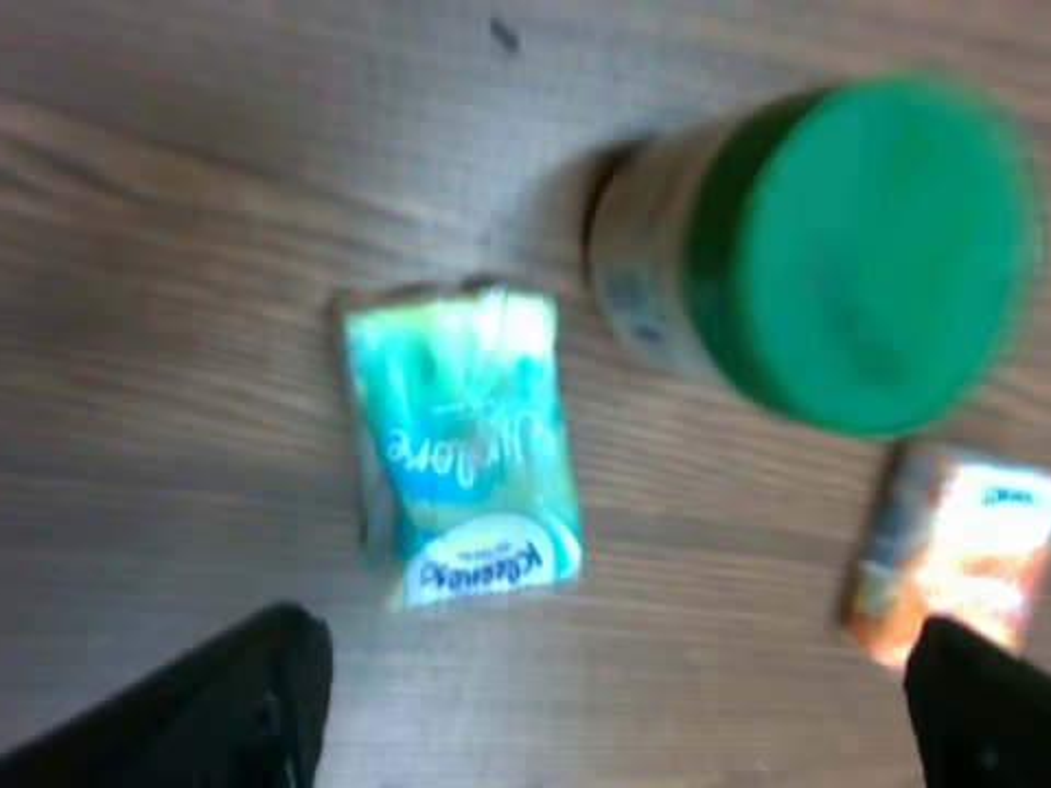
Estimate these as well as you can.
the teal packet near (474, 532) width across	4.7 centimetres.
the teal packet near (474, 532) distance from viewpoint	16.5 centimetres.
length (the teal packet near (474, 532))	7.3 centimetres.
